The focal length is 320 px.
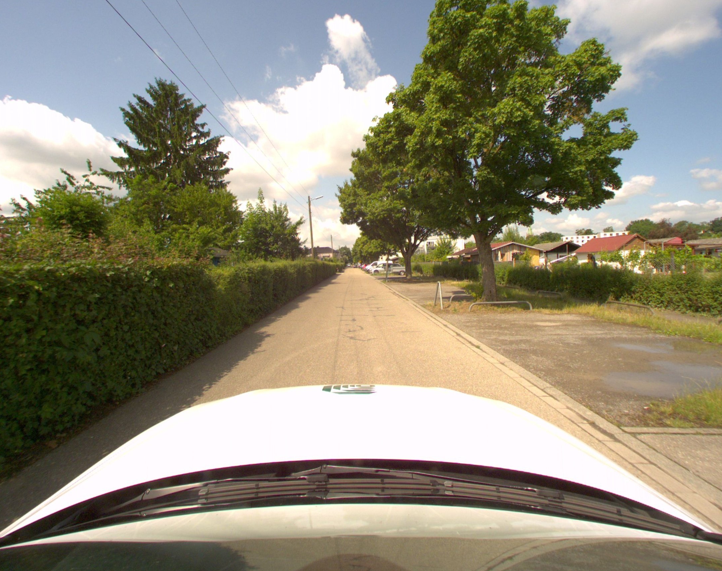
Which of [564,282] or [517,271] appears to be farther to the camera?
[517,271]

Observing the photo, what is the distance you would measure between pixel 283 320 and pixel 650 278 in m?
11.4

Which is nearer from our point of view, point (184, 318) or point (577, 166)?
point (184, 318)

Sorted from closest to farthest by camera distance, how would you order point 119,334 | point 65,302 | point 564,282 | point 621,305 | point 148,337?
point 65,302 < point 119,334 < point 148,337 < point 621,305 < point 564,282

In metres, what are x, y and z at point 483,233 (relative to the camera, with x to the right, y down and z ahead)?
(3.82, -1.63, 10.34)

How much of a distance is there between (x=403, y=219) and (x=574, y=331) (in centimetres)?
1758

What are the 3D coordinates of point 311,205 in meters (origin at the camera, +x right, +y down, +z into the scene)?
(-4.55, -7.13, 28.62)

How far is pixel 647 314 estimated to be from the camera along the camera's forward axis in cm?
816

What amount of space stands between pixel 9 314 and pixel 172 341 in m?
2.42

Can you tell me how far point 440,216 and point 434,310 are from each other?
2.83 meters

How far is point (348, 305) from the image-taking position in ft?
38.9

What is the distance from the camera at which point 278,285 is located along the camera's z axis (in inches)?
486

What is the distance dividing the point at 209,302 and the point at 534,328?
22.7 feet

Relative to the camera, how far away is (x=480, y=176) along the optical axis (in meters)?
7.66

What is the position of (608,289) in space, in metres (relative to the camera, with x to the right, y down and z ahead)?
(8.71, 0.11, 11.98)

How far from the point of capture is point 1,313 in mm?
2348

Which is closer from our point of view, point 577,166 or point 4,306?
point 4,306

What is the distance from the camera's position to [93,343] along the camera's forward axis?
3.19m

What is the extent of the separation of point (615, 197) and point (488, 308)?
5.79m

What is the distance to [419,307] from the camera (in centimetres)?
1116

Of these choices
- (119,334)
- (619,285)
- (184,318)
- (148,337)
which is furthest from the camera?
(619,285)

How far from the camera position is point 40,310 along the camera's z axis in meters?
2.72

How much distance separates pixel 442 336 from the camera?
6750 mm
